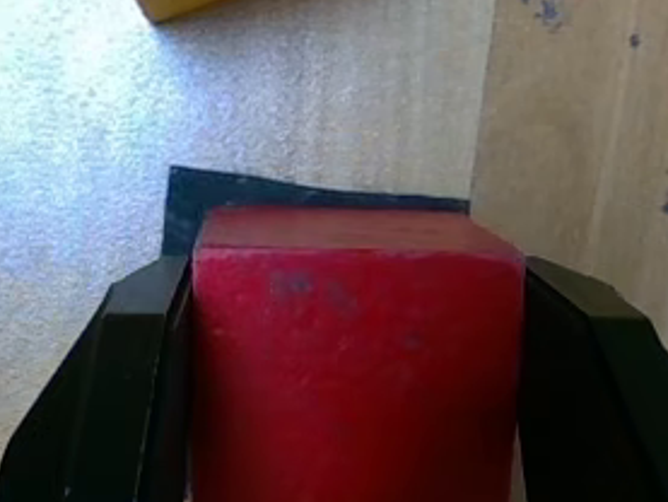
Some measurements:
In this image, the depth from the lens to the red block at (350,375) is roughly 11.7 centimeters.
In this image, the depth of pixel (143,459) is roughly 8.4 centimeters.
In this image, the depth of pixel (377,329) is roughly 11.6 centimeters.
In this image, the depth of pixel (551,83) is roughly 15.6 centimeters.
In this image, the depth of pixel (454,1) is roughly 15.4 centimeters.
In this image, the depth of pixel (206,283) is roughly 11.4 centimeters.
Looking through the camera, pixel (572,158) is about 15.6 centimeters away.
